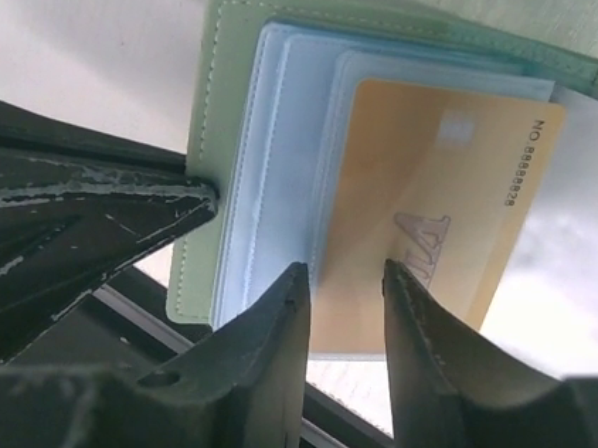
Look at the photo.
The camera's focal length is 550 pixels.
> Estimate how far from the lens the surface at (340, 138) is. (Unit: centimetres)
about 13.2 cm
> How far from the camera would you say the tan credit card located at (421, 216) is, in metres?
about 0.145 m
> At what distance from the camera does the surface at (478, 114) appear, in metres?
about 0.131 m
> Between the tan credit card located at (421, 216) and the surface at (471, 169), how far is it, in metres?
about 0.018 m
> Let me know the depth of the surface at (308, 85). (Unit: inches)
about 4.9 in
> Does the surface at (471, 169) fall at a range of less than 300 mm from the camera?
yes
